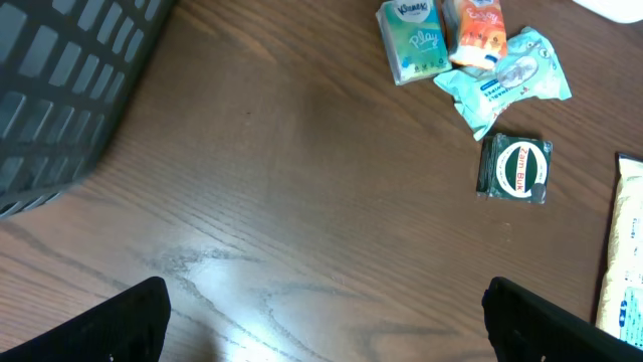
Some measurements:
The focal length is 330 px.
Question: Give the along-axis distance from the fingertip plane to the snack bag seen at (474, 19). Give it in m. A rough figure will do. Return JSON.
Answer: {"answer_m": 0.25}

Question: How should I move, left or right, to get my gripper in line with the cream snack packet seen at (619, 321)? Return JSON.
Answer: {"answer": "right"}

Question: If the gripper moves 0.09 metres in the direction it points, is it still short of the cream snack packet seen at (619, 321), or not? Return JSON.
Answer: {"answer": true}

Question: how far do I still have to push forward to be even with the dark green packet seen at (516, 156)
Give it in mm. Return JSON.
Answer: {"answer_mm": 230}

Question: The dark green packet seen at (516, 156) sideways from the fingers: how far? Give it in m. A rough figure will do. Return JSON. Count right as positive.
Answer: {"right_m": 0.19}

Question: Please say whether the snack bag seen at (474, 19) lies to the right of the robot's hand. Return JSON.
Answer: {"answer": true}

